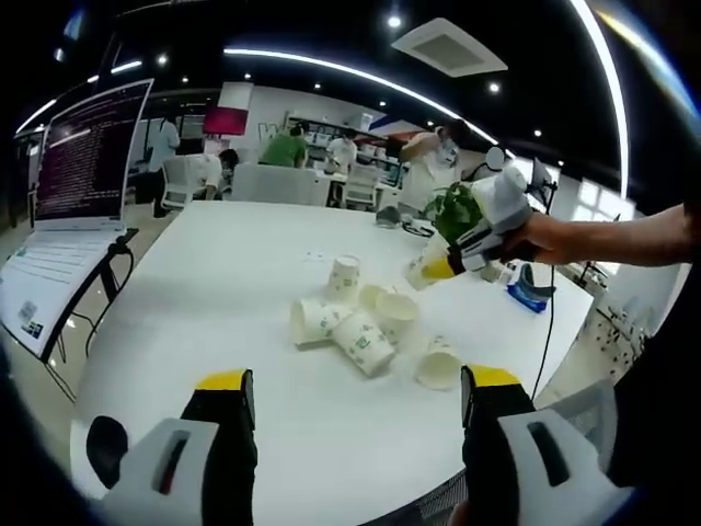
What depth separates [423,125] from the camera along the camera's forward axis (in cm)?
541.2

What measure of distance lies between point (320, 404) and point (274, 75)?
16.930ft

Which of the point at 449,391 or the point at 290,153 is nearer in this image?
the point at 449,391

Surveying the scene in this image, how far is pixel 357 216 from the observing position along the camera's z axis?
3.968 ft

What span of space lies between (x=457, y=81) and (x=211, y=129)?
387.3cm

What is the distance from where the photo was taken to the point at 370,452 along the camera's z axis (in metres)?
0.210

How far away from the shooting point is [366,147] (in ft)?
16.231

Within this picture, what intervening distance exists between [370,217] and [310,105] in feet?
14.592

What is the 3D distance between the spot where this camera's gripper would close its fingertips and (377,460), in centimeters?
20.2

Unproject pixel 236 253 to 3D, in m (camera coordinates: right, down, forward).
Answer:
(-0.325, -0.026, 0.565)

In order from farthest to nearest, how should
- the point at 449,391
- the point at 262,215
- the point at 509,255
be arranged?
the point at 262,215 > the point at 449,391 > the point at 509,255

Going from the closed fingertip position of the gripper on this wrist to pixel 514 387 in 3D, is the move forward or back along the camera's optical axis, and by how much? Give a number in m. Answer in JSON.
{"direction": "back", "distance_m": 0.057}

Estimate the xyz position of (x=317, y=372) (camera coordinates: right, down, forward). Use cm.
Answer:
(-5.8, 16.1, 31.2)

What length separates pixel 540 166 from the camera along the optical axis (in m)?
1.536

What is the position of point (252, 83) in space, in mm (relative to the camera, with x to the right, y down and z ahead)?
(-2009, -3469, 3125)

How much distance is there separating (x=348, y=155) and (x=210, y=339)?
3.759m

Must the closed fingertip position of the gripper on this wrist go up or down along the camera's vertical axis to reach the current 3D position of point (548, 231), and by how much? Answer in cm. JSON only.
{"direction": "up", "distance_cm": 9.2}

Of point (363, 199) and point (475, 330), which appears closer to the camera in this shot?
point (475, 330)

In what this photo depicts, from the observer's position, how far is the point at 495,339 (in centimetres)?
46.8

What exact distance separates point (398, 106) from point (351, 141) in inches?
92.44

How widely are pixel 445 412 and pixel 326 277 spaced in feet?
1.331

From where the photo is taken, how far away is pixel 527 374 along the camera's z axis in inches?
14.14

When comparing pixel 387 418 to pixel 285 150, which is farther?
pixel 285 150

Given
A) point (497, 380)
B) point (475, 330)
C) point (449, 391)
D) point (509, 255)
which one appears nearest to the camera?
point (497, 380)

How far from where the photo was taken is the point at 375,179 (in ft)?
10.084

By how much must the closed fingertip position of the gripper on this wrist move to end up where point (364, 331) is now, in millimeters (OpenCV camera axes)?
(14, 50, 206)

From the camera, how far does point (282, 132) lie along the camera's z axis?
1964 mm
